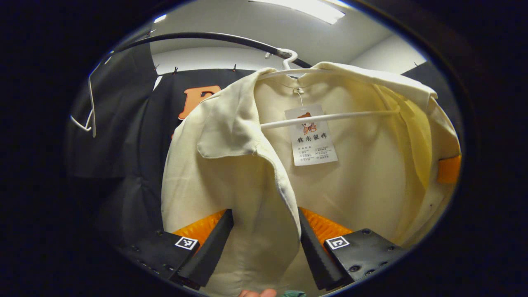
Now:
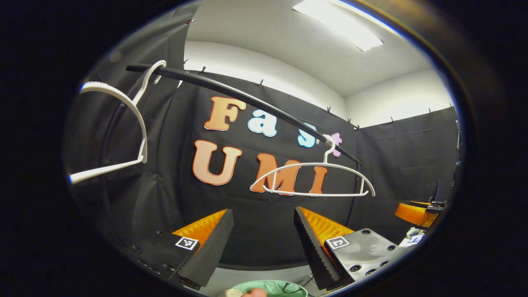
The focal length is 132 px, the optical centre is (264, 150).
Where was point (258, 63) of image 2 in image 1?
[233, 56]
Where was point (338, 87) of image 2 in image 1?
hidden
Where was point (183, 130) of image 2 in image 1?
[161, 128]
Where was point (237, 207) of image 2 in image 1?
hidden
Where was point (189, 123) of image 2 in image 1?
[166, 120]
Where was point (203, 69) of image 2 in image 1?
[176, 69]
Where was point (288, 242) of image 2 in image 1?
hidden
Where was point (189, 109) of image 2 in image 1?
[165, 107]
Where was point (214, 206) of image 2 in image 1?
hidden
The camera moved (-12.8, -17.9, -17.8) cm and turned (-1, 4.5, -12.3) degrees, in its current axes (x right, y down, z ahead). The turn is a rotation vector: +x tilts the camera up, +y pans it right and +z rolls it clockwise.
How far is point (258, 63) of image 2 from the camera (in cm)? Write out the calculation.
Match in image 1: (233, 56)
Lens distortion: too large to triangulate
Depth ≈ 149.4 cm
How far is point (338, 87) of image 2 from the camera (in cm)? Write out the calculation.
Match in image 1: hidden, so can't triangulate
Depth ≈ 207.4 cm
